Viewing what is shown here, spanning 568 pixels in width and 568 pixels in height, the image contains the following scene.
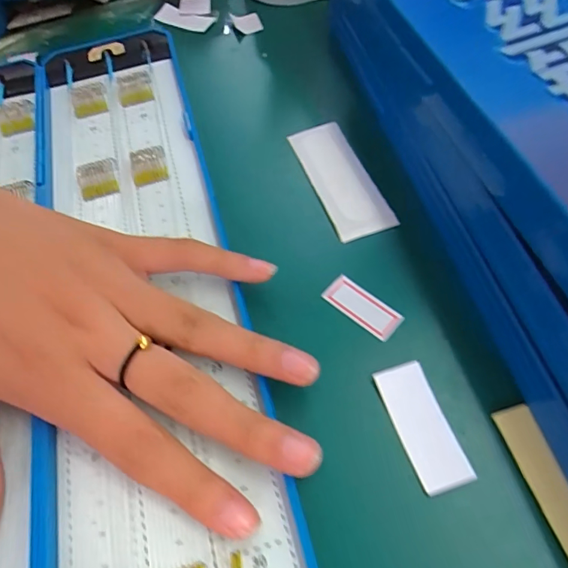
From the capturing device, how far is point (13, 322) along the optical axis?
0.159 m

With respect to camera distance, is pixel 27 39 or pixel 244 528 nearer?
pixel 244 528

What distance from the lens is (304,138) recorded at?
0.835ft

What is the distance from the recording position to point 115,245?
19.0 cm

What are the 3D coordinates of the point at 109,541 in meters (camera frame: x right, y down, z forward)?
(-0.061, 0.090, 0.152)

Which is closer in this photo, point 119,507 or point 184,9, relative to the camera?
point 119,507

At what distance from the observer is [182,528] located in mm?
152

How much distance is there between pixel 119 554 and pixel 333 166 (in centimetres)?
20.1

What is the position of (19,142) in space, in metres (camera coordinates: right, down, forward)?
(-0.162, -0.087, 0.267)

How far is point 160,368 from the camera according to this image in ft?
0.524

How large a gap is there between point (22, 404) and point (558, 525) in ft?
0.633

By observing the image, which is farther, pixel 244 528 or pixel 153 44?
pixel 153 44

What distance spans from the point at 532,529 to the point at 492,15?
0.639 feet

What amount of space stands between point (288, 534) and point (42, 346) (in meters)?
0.110

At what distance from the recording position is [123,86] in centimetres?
28.5

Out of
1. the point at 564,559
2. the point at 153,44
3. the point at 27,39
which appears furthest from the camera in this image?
the point at 27,39

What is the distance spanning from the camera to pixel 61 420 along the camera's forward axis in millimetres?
159

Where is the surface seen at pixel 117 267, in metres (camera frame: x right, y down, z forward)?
(-0.070, -0.007, 0.184)

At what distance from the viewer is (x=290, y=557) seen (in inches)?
5.73

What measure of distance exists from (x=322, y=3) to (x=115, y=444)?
0.337m

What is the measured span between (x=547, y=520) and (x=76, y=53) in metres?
0.369

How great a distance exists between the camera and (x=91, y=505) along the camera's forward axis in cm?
15.8

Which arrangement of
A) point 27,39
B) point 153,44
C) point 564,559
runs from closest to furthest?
point 564,559
point 153,44
point 27,39
